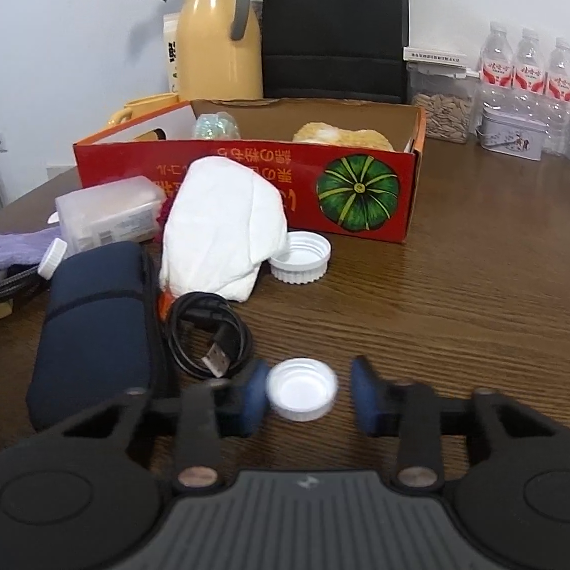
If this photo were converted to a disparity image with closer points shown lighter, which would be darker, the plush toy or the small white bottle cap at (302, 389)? the plush toy
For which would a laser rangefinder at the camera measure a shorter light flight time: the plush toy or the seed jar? the plush toy
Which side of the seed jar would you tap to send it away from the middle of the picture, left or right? left
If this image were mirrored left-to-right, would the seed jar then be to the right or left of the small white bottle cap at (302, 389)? left
